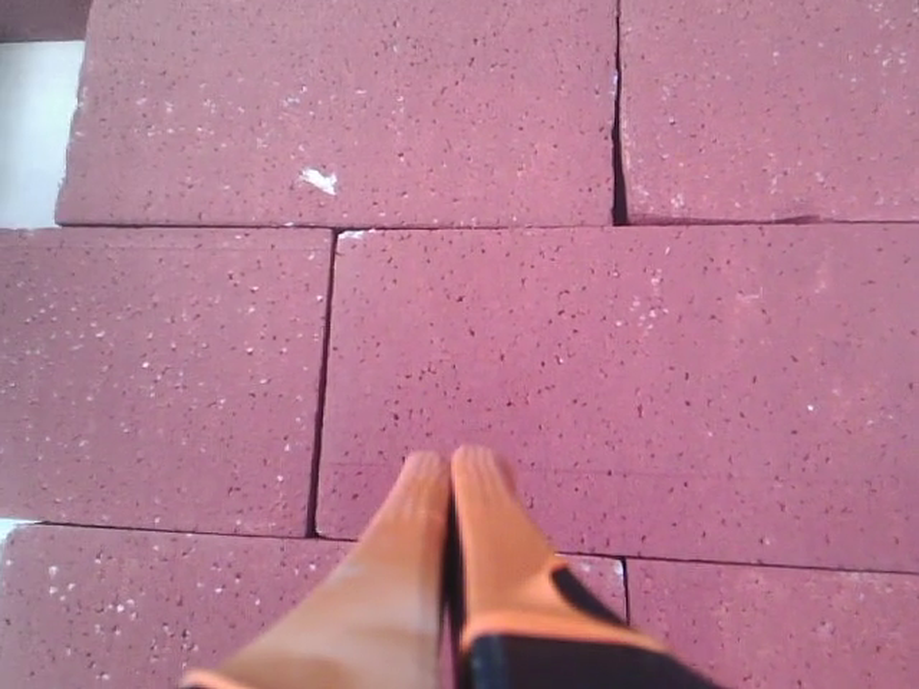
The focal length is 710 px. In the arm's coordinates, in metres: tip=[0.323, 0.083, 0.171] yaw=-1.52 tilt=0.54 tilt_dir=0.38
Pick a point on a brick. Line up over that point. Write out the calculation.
Brick: pixel (161, 352)
Spot straight below the gripper: (522, 462)
Gap right in the picture: about -0.145 m
Gap up in the picture: about 0.040 m
Picture right, in the arm's axes = (cos(yaw), sin(yaw)) = (cos(-1.52), sin(-1.52)) = (0.051, -0.999)
Picture up, in the arm's axes = (-sin(yaw), cos(yaw)) = (0.999, 0.051)
Move = gap right * picture right + gap up * picture up = -0.145 * (0.051, -0.999) + 0.040 * (0.999, 0.051) = (0.033, 0.147) m
Target = tip + move = (0.323, 0.083) + (0.033, 0.147) = (0.356, 0.230) m
Distance to move = sqrt(0.033^2 + 0.147^2) = 0.151 m
Lined up before moving (within 0.02 m)? 0.151 >= 0.02, so no
